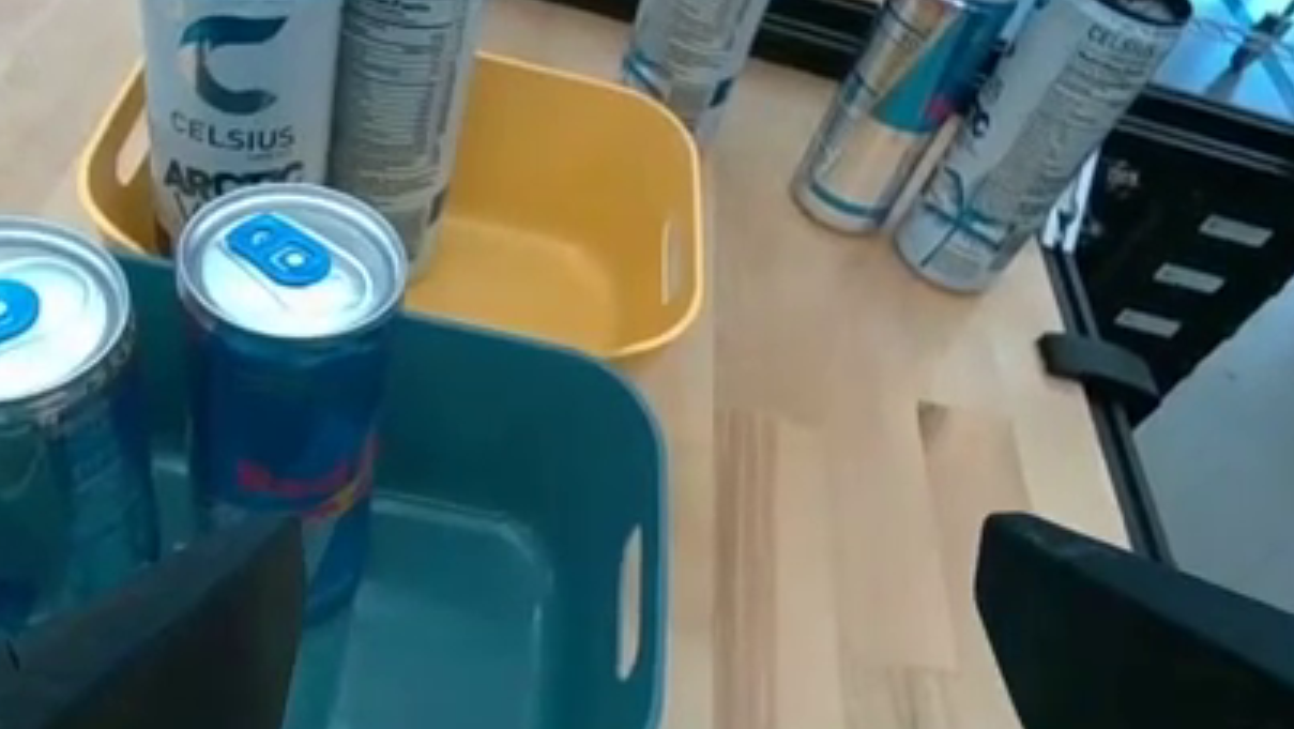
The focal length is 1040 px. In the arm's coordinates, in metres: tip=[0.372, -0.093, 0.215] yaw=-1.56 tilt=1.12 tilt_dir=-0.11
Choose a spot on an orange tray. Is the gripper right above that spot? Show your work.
Orange tray: at (560, 197)
Where the gripper would land: below the image
Error right in the image ≈ 0.030 m
Error up in the image ≈ 0.305 m
Image right, in the arm's axes = (cos(yaw), sin(yaw)) = (cos(-1.56), sin(-1.56)) = (0.011, -1.000)
Image up, in the arm's axes = (-sin(yaw), cos(yaw)) = (1.000, 0.011)
Move = error right × image right + error up × image up = 0.030 × (0.011, -1.000) + 0.305 × (1.000, 0.011) = (0.305, -0.027) m
Target = tip + move = (0.372, -0.093) + (0.305, -0.027) = (0.677, -0.120) m
Length of the move = √(0.305² + (-0.027)²) = 0.306 m
Lined up (within 0.02 m)? 0.306 ≥ 0.02, so no
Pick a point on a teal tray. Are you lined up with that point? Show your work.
Teal tray: at (463, 631)
Where the gripper would land: below the image
Error right in the image ≈ 0.007 m
Error up in the image ≈ 0.110 m
Image right, in the arm's axes = (cos(yaw), sin(yaw)) = (cos(-1.56), sin(-1.56)) = (0.011, -1.000)
Image up, in the arm's axes = (-sin(yaw), cos(yaw)) = (1.000, 0.011)
Move = error right × image right + error up × image up = 0.007 × (0.011, -1.000) + 0.110 × (1.000, 0.011) = (0.110, -0.006) m
Target = tip + move = (0.372, -0.093) + (0.110, -0.006) = (0.482, -0.099) m
Length of the move = √(0.110² + (-0.006)²) = 0.110 m
Lined up (within 0.02 m)? 0.110 ≥ 0.02, so no
